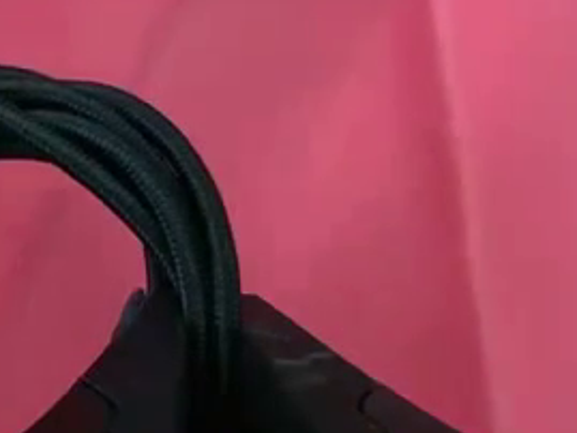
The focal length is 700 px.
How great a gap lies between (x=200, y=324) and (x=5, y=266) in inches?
3.98

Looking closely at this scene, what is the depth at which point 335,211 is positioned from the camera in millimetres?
181

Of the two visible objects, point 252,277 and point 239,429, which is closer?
point 239,429

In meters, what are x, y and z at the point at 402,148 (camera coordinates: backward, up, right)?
(-0.182, 0.017, 0.027)

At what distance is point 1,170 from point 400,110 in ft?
0.339

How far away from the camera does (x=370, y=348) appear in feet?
0.602

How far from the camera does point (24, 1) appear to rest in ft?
0.564

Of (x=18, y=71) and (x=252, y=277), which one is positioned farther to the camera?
(x=252, y=277)

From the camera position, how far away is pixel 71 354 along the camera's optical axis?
176 mm

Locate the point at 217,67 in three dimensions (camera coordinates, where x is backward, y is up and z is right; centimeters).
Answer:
(-17.7, 3.8, -1.8)

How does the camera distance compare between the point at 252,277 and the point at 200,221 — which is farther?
the point at 252,277

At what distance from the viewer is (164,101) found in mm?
176

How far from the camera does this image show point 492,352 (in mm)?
185

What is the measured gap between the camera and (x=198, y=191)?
102mm

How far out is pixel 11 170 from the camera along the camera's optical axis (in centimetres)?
17.3

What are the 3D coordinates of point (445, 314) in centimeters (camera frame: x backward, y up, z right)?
(-18.4, -2.4, 3.7)

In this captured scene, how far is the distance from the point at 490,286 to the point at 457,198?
0.023 m

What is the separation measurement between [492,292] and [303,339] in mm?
106

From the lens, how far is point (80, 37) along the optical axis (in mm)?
174

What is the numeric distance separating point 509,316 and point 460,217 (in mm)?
27

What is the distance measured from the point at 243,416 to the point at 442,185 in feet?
0.360
